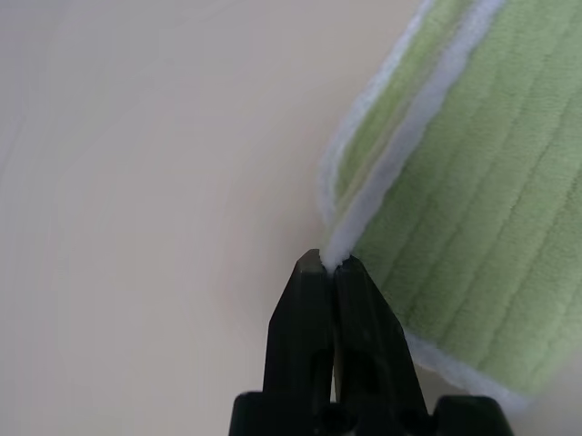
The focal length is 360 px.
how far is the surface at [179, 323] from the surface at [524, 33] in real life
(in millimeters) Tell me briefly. The real-world distance between the surface at [524, 33] and the surface at [179, 323] is approximately 234 millimeters.
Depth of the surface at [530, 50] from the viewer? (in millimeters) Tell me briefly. In camera coordinates, the surface at [530, 50] has a depth of 133 millimeters.
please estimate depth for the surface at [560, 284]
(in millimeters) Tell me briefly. The distance from the camera to the surface at [560, 284] is 130 millimeters.
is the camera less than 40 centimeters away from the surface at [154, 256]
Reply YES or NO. YES.
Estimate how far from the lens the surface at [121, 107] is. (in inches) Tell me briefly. The surface at [121, 107] has a depth from the camera of 11 inches.
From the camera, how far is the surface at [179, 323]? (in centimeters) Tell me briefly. From the lens, the surface at [179, 323] is about 24 centimeters away.
